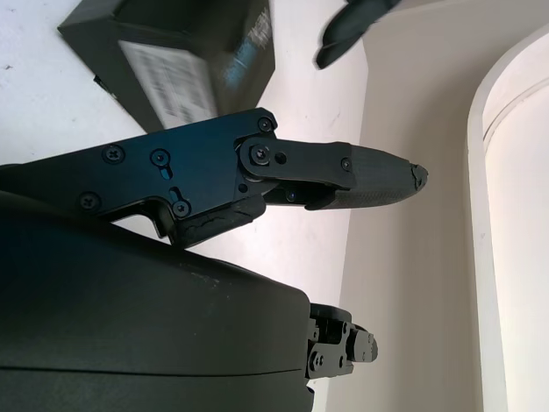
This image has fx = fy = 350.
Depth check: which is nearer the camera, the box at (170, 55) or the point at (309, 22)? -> The box at (170, 55)
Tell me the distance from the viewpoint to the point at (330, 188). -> Approximately 102 mm
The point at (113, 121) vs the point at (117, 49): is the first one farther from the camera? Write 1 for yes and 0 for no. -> 1
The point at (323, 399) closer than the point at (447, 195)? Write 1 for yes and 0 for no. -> 1
